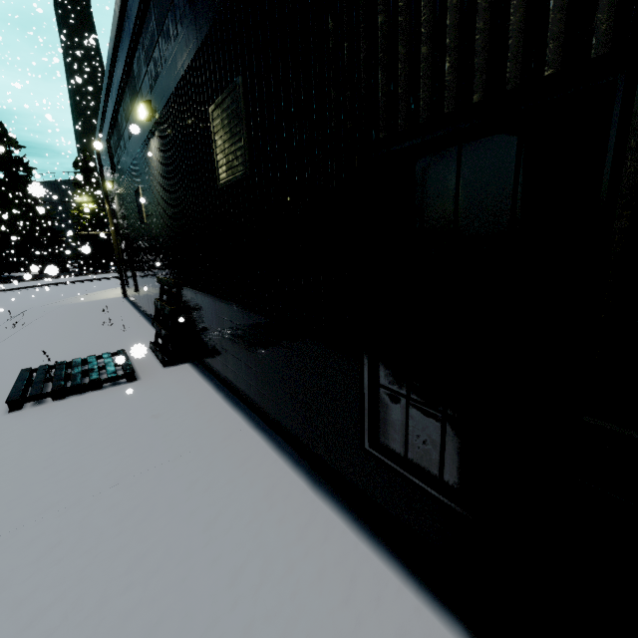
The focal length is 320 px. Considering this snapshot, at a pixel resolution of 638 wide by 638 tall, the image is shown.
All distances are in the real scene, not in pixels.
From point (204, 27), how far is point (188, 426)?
536 cm

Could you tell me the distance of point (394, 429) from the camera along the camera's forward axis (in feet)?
9.07

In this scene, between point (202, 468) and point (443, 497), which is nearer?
point (443, 497)

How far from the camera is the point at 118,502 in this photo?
133 inches

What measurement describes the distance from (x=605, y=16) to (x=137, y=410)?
6.43 metres

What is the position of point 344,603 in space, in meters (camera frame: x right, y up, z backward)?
(0.19, -2.10, -2.36)

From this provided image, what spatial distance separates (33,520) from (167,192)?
604 centimetres

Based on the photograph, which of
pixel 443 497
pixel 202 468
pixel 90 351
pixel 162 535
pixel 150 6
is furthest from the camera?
pixel 90 351

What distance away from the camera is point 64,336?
34.0 feet

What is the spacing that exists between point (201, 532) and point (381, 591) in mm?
1670

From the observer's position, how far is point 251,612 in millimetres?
2320

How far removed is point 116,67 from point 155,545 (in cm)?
1187

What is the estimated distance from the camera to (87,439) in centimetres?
457

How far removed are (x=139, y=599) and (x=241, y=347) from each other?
10.0 ft

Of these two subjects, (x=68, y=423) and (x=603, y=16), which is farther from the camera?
(x=68, y=423)

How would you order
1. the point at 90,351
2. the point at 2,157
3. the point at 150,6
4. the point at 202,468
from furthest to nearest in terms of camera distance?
the point at 2,157
the point at 90,351
the point at 150,6
the point at 202,468

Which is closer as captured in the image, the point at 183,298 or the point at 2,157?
the point at 183,298

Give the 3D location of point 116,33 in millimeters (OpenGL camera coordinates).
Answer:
(-4953, 6974, -7789)

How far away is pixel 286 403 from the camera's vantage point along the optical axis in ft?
13.3

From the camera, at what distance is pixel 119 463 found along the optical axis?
402cm

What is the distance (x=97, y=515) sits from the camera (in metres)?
3.23

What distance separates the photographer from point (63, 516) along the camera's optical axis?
324cm

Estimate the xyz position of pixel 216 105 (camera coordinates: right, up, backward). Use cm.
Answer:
(-130, 272, -406)
